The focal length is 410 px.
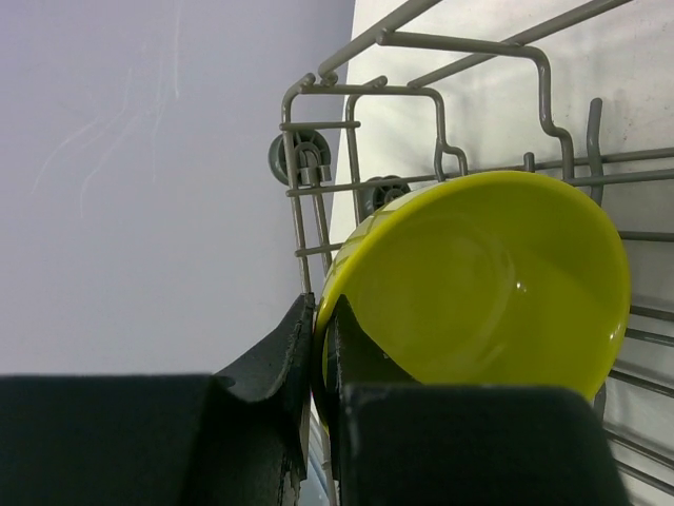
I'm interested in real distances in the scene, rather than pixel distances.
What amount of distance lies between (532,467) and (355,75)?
30.7 cm

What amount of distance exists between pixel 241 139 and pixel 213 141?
2.3 cm

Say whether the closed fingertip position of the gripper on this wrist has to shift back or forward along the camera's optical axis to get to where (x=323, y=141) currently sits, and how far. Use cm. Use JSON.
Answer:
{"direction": "forward", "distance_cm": 7.6}

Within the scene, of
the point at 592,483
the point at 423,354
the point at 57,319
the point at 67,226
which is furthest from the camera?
the point at 57,319

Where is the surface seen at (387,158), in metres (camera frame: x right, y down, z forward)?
(0.030, -0.068, 0.285)

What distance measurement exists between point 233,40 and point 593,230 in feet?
0.890

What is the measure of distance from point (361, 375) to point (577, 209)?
97 mm

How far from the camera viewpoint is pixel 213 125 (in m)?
0.320

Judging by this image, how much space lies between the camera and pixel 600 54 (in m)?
0.150

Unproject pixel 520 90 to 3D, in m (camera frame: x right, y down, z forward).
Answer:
(0.079, -0.074, 0.182)

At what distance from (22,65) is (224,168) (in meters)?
0.142

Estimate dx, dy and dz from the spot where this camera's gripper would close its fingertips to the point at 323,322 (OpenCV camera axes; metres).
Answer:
(0.002, -0.005, -0.027)

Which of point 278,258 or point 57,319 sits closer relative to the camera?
point 57,319

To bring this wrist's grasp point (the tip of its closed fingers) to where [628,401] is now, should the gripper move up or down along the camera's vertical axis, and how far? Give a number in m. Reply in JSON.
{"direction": "down", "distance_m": 0.033}

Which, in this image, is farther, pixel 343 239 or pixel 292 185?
pixel 343 239

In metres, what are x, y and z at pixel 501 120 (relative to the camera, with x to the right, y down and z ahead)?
(0.075, -0.064, 0.193)

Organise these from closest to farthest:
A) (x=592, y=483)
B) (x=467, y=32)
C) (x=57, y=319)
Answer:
(x=592, y=483) → (x=467, y=32) → (x=57, y=319)

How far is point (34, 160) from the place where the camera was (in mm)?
275

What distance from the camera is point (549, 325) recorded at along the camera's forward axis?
0.539 ft

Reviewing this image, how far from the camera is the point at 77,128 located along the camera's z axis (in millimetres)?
277

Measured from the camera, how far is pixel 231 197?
360 millimetres

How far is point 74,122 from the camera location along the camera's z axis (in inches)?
10.81

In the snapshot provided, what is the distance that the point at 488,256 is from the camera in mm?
169

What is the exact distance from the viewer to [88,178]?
0.297 meters

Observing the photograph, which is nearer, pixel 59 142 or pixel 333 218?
pixel 59 142

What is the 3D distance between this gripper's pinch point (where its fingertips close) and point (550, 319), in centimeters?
9.3

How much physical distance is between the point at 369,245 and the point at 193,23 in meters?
0.247
